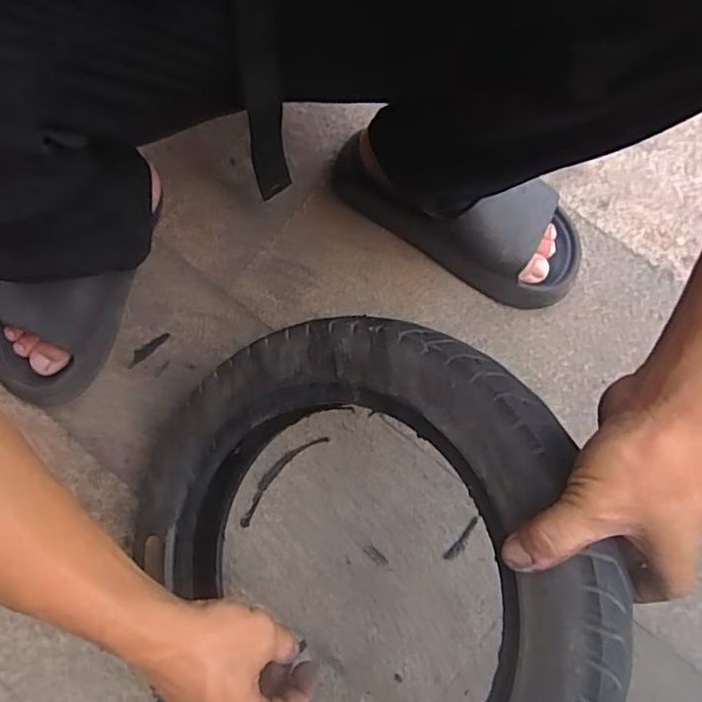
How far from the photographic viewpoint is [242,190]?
0.626 m

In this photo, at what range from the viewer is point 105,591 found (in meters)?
0.283

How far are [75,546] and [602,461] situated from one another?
0.260 m

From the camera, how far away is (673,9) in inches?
12.12

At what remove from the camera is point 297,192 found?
0.633 metres

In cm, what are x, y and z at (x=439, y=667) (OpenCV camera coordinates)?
(7.8, 28.1, 51.1)

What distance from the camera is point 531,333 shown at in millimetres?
613

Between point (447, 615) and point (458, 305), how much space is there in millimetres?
296

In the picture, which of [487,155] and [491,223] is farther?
[491,223]

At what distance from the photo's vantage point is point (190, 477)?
45.3 cm

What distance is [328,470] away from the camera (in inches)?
21.84

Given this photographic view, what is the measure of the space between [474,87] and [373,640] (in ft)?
1.510

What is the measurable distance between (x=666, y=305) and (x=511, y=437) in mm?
382

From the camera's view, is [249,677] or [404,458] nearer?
[249,677]

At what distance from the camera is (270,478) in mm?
545

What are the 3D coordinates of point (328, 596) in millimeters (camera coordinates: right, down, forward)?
(-20, 223, 520)

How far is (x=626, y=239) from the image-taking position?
65.0 centimetres

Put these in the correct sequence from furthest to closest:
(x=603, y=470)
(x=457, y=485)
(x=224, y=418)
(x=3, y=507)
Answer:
(x=457, y=485), (x=224, y=418), (x=603, y=470), (x=3, y=507)

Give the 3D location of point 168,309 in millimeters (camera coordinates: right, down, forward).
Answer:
(-183, -40, 588)

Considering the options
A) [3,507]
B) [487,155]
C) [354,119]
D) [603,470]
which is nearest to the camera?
[3,507]

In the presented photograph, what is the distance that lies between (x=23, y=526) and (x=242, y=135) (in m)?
0.495

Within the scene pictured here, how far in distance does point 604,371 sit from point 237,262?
377 millimetres

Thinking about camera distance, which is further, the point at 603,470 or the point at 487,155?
the point at 487,155
